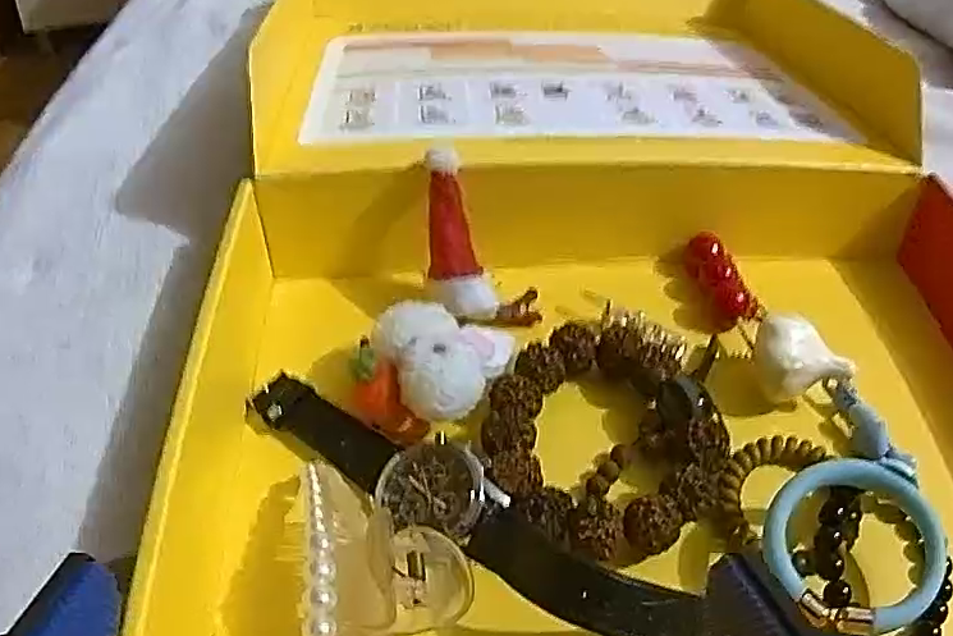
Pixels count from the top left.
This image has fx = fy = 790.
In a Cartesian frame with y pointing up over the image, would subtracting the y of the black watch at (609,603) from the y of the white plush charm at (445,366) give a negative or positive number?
Positive
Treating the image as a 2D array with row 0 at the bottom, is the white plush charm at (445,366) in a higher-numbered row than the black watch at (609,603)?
Yes
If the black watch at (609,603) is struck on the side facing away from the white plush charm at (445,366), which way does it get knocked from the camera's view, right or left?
Left
